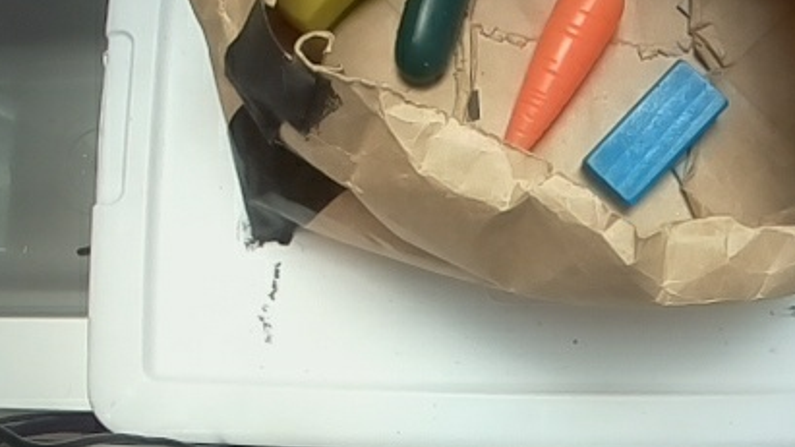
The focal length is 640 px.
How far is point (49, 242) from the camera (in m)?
0.294
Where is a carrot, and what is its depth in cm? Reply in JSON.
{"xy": [569, 59], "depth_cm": 27.0}
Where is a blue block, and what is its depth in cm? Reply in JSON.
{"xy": [656, 136], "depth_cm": 27.0}
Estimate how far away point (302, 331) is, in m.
0.283
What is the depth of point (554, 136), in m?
0.289
